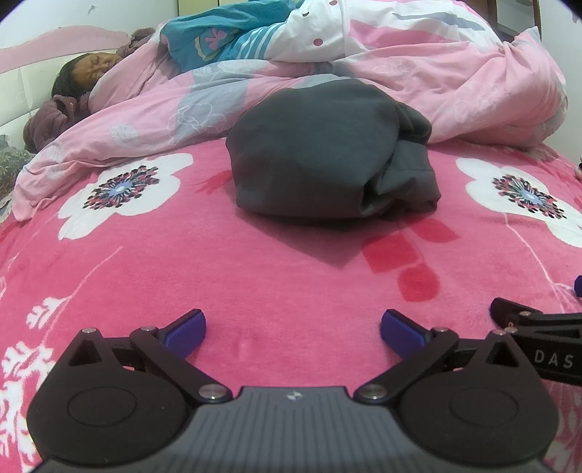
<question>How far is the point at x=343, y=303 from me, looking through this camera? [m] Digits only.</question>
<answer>0.166</answer>
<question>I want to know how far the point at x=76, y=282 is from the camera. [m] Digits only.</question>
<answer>0.179</answer>
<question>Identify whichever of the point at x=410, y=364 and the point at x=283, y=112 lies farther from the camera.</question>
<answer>point at x=283, y=112</answer>
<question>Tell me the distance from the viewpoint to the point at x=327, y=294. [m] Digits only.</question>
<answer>0.174</answer>
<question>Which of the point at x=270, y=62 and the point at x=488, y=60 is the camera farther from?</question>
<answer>point at x=270, y=62</answer>
